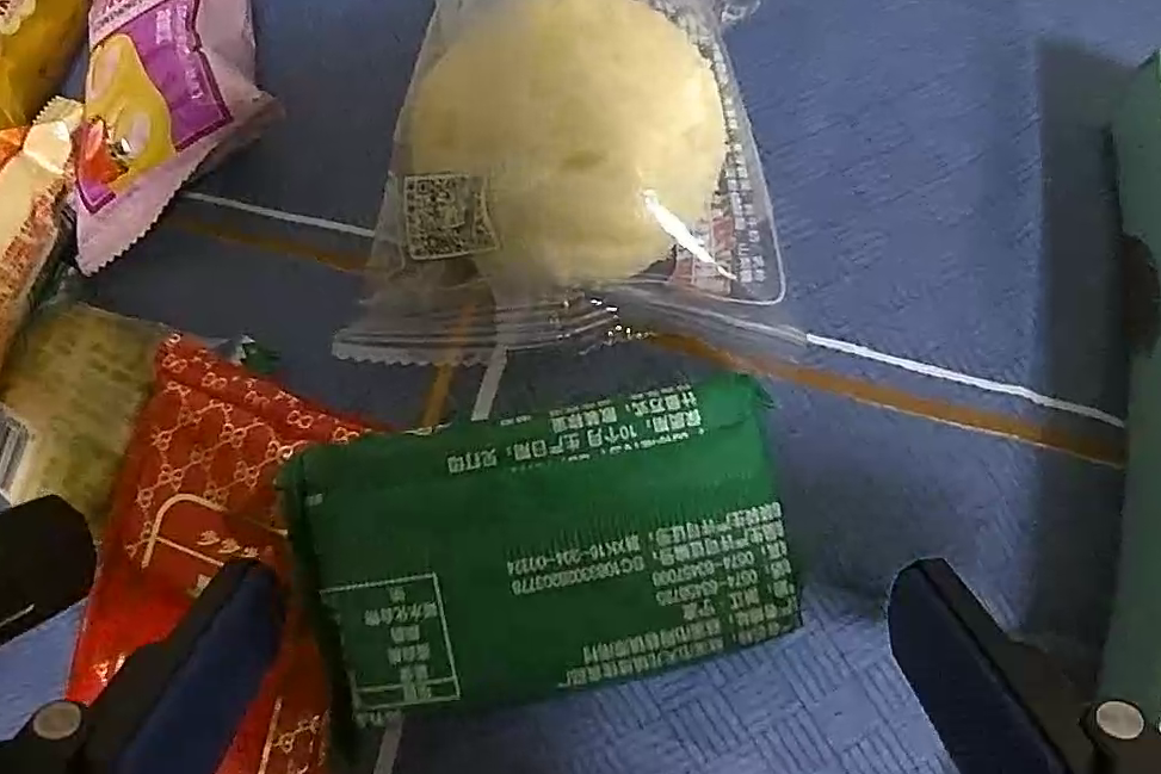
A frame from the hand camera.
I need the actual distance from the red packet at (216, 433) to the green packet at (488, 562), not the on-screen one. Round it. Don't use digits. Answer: six centimetres
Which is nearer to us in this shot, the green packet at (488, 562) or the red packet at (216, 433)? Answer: the green packet
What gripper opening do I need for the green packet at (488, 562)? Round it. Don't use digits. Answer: four centimetres
